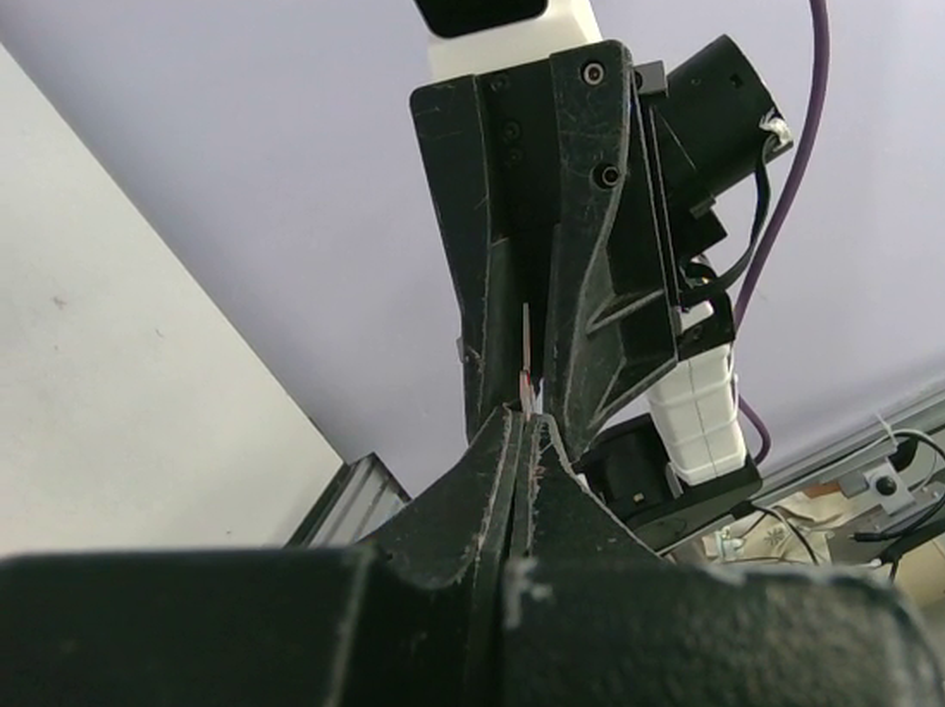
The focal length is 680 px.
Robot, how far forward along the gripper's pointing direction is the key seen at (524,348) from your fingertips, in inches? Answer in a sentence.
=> For the fingertips to be even with the key seen at (524,348), the arm must advance 1.2 inches.
